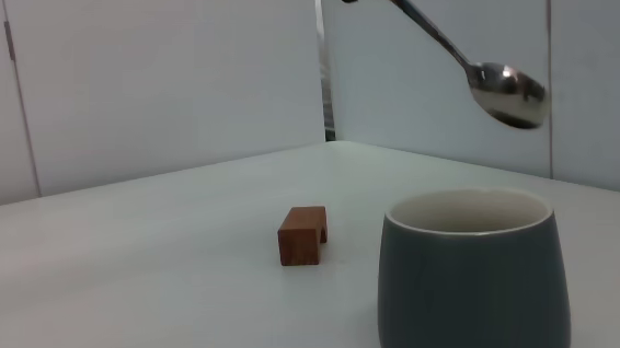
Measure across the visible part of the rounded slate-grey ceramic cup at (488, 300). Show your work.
Physical span: about 8.8 cm
Edge pixels: (378, 300), (567, 300)
Span in pixels = 567 - 378 = 189 px
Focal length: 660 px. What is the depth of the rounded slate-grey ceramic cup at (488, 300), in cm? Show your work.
Distance = focal length * physical span / span in pixels = 660 * 8.8 / 189 = 30.7 cm
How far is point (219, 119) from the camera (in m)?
0.928
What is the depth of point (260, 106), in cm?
95.5
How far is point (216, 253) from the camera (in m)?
0.557
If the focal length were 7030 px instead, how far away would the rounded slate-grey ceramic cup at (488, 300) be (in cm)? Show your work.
Distance = focal length * physical span / span in pixels = 7030 * 8.8 / 189 = 327.3 cm
